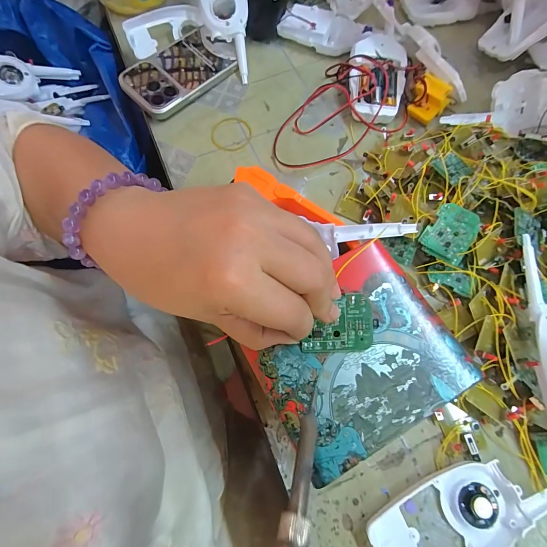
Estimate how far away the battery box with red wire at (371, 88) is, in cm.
34.8
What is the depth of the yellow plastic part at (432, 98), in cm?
34.5
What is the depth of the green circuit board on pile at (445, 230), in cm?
27.2
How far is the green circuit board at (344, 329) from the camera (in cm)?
18.4
